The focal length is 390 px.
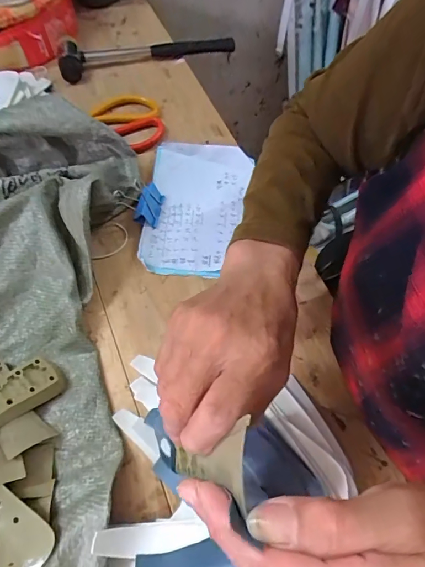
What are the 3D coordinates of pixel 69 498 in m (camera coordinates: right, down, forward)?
(-0.119, 0.179, 0.329)

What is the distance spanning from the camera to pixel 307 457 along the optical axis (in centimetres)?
31.9

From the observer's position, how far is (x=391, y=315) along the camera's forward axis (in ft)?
0.80

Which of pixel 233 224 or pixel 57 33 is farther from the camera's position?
pixel 57 33

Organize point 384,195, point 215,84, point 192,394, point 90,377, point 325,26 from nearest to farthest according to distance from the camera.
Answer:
point 192,394
point 384,195
point 90,377
point 325,26
point 215,84

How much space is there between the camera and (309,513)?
153 millimetres

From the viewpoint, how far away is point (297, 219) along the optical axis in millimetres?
295

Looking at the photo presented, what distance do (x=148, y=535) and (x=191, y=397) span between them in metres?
0.19

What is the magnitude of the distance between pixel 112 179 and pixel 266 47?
691 millimetres

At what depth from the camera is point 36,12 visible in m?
0.59

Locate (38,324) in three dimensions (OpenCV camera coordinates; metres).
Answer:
(-0.175, 0.041, 0.396)

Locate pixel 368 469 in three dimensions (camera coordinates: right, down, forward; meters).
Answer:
(0.142, 0.169, 0.358)

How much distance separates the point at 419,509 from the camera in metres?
0.15

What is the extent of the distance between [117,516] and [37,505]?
65mm

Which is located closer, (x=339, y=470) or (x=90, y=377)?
(x=339, y=470)

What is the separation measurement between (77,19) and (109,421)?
2.076 feet

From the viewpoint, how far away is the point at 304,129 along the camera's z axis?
344 millimetres

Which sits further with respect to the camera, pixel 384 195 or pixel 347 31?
pixel 347 31

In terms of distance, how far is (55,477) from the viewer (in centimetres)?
34.1

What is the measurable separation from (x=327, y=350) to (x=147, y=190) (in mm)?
272

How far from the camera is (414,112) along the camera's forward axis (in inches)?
9.58

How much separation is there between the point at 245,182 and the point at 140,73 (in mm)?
270

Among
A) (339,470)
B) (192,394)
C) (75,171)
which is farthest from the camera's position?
(75,171)
